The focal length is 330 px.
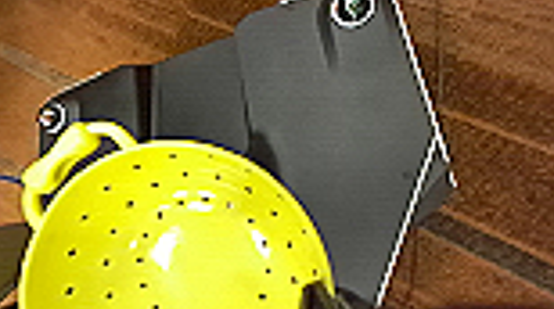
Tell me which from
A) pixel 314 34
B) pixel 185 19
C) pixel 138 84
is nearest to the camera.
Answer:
pixel 314 34

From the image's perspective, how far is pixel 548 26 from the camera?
0.60 meters

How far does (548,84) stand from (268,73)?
20.35 inches

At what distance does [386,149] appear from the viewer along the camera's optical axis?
1.285 ft

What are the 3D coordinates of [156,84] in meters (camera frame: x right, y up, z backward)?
(-0.215, 0.125, -0.579)

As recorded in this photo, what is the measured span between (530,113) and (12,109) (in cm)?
133.5

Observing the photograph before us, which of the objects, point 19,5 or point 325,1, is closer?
point 325,1

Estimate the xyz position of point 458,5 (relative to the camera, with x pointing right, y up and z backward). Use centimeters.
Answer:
(36.1, 29.8, -64.7)

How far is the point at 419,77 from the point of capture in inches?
15.44

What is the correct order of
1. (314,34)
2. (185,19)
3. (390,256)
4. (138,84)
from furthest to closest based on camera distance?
(185,19) > (138,84) > (314,34) > (390,256)

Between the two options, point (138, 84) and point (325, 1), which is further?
point (138, 84)

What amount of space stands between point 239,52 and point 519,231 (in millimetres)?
579

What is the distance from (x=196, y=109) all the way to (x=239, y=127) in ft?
0.31

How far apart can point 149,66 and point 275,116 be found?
0.966 feet

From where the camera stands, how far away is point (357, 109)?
412 millimetres

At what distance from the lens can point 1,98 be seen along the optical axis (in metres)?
1.01

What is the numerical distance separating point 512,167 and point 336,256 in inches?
16.76

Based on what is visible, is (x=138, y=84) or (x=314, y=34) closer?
(x=314, y=34)

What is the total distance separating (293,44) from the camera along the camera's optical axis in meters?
0.46

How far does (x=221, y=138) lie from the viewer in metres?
0.50

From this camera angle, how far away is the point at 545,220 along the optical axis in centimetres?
57.2

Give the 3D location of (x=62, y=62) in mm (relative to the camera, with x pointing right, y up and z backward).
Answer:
(-630, 271, -955)

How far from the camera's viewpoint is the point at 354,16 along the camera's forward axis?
432 mm
